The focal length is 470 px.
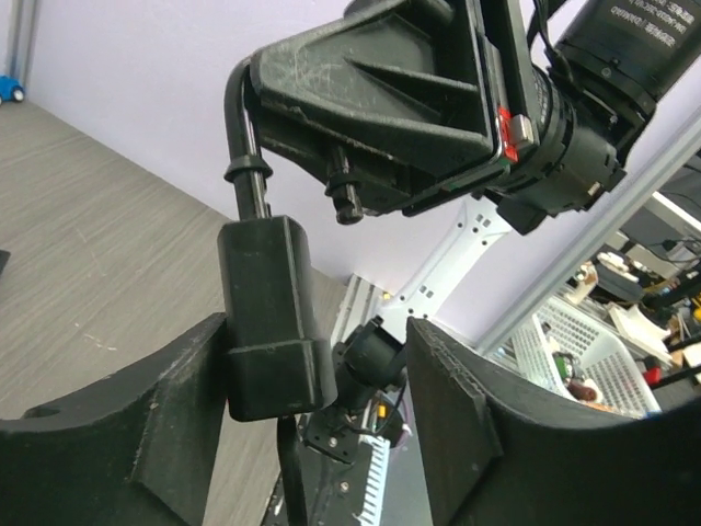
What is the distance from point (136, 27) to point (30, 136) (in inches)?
9.96

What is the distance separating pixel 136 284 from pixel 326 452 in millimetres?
337

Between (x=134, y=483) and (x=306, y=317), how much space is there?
52mm

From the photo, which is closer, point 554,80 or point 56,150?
point 554,80

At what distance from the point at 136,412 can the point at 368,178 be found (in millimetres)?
110

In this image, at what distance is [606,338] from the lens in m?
1.074

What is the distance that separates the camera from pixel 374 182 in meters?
0.165

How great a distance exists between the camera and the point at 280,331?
11.2 cm

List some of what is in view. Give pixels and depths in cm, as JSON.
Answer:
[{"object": "black padlock", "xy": [269, 318], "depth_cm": 11.3}]

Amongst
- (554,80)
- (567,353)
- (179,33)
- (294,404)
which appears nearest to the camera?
(294,404)

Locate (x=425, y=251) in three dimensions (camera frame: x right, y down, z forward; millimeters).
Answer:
(136, -21, 879)

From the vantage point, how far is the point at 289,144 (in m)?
0.143

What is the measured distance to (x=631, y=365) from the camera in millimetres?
986

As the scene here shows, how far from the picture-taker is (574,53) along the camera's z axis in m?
0.230

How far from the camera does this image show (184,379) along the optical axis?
0.100 m

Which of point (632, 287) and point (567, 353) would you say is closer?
point (567, 353)

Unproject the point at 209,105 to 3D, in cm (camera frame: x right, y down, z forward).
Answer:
(-24.4, -27.2, 80.6)

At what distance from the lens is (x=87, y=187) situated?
2.392 feet
